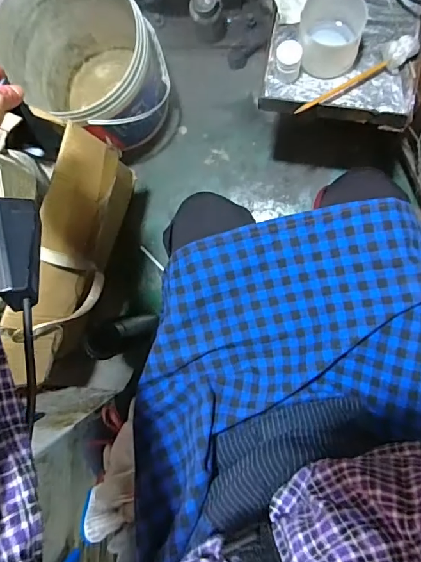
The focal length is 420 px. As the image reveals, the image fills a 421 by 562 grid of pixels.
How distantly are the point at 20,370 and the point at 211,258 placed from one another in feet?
1.324

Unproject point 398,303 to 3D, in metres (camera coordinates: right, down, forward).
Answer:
(0.181, 0.021, 0.400)

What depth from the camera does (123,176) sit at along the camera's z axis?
921 millimetres

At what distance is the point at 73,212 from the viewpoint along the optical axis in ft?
2.102

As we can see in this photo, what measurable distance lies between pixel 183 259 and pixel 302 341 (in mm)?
149

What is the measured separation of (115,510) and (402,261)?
435 mm

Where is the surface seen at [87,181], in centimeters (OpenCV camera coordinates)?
(-18.9, -15.5, 65.2)

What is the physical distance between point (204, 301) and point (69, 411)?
1.347ft

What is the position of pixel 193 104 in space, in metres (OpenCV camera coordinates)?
(-0.038, -0.410, 0.954)

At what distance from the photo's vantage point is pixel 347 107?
618 mm

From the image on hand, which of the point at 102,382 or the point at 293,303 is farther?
the point at 102,382

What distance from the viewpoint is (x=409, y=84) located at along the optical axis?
1.997 ft

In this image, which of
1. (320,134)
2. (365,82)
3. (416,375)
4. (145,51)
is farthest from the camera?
(320,134)

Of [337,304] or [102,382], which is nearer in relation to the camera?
[337,304]

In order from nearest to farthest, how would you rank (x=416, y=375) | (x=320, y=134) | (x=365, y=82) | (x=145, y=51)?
(x=416, y=375) → (x=365, y=82) → (x=145, y=51) → (x=320, y=134)

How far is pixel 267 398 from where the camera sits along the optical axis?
1.393ft

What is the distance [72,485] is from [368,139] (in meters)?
0.852

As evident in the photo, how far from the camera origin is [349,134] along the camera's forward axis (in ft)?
2.888

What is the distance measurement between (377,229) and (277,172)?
541mm

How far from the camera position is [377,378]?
0.431m

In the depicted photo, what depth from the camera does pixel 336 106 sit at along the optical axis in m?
0.623

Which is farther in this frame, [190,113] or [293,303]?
[190,113]

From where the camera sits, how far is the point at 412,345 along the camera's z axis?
0.414 metres
